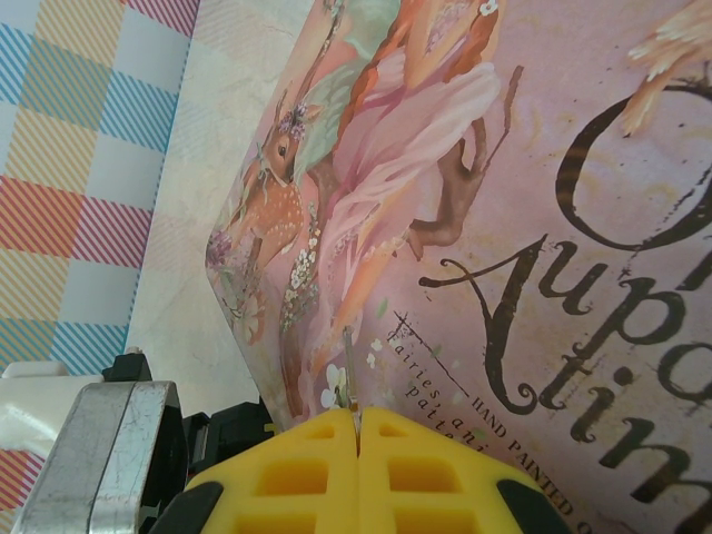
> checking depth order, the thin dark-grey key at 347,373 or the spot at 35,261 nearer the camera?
The thin dark-grey key at 347,373
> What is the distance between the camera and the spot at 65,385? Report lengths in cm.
About 11.4 cm
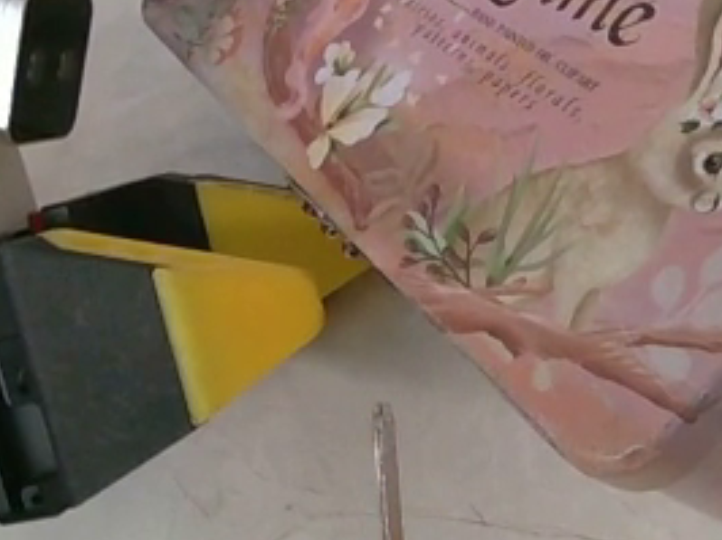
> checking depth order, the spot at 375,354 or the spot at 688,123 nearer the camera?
The spot at 688,123
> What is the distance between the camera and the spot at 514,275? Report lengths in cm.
About 20.6 cm
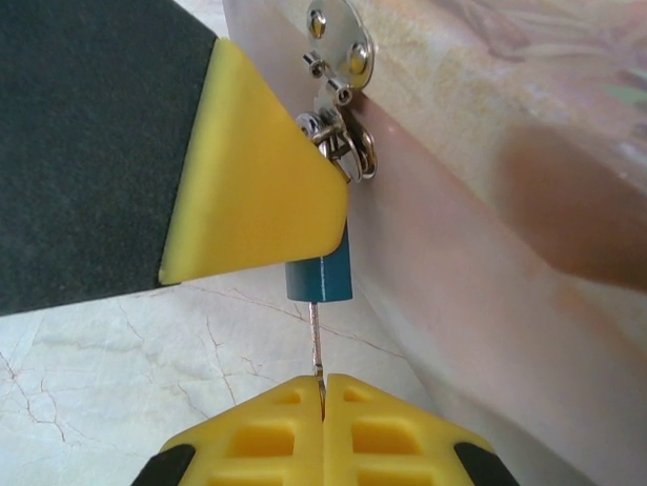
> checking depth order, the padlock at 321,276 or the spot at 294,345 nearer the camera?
The padlock at 321,276
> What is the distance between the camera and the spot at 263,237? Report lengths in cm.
About 6.5 cm
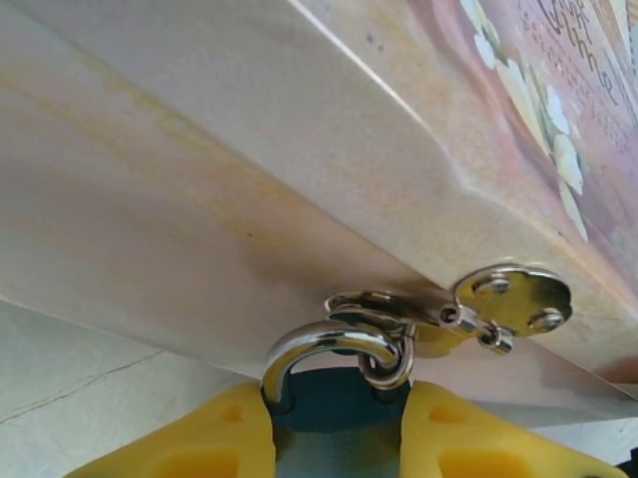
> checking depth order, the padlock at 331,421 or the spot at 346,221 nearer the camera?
The spot at 346,221
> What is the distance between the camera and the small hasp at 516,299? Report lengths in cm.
About 7.0 cm
